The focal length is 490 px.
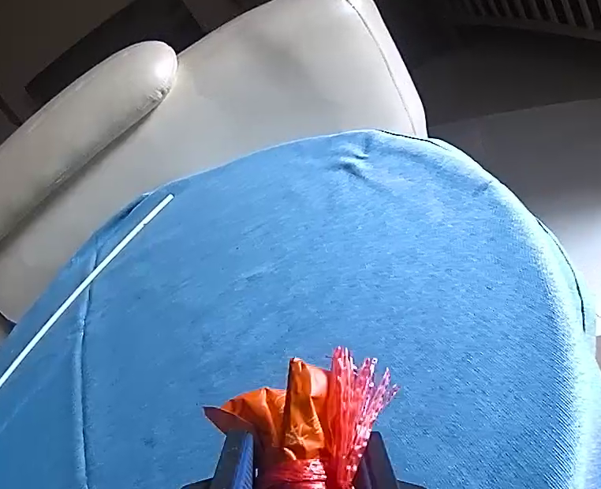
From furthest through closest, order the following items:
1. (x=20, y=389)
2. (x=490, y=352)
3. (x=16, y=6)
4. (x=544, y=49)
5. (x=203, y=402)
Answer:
(x=16, y=6) → (x=544, y=49) → (x=20, y=389) → (x=203, y=402) → (x=490, y=352)

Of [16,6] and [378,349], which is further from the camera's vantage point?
[16,6]

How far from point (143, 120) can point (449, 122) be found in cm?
140.6

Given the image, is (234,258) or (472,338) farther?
(234,258)

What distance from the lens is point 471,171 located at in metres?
0.411

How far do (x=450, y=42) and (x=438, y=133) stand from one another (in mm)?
946

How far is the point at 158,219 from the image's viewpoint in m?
0.735

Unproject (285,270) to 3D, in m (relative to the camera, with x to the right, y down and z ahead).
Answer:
(-0.013, 0.024, 0.440)

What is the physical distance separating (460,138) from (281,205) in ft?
4.462

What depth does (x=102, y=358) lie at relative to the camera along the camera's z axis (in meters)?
0.494

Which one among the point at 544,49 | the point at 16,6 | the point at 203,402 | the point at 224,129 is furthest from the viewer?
the point at 16,6

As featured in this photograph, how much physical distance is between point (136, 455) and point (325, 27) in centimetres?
71.5

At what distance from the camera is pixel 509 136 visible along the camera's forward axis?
61.75 inches

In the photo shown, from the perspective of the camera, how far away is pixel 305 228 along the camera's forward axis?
0.479m

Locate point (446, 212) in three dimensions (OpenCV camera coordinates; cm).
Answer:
(12.0, -2.8, 38.7)

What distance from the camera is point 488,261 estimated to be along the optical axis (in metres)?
0.321

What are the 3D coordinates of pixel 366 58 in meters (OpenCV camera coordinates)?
(0.116, -0.337, 0.822)

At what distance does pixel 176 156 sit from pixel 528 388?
2.326 ft

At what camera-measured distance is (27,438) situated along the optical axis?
17.83 inches

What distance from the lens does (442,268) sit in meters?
0.339

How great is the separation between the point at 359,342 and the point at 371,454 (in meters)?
0.227

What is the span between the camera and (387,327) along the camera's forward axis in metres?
0.322

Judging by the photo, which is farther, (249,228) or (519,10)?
(519,10)
